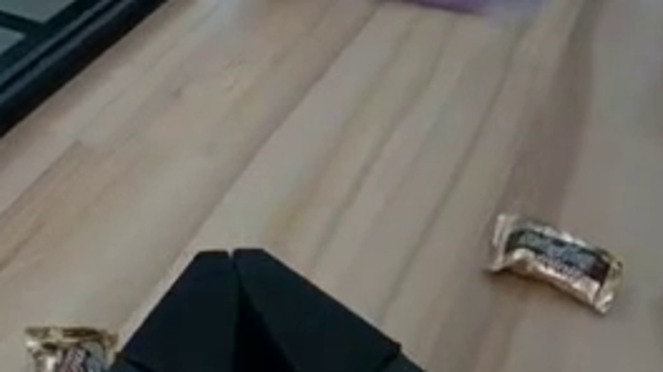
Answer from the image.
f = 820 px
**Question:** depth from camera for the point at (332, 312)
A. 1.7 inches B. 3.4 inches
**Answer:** B.

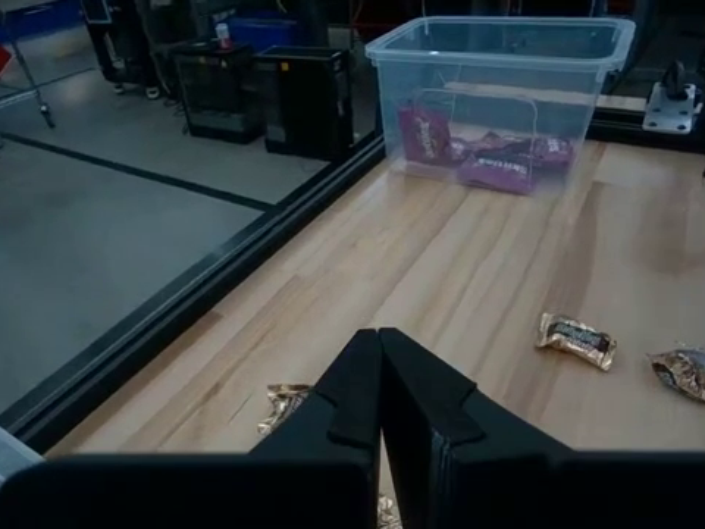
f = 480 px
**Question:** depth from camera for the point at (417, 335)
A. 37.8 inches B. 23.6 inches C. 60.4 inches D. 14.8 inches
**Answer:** D.

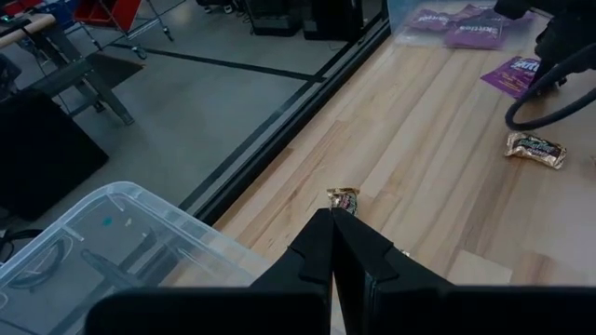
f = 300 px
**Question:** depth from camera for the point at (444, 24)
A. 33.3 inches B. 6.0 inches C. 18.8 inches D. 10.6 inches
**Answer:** C.

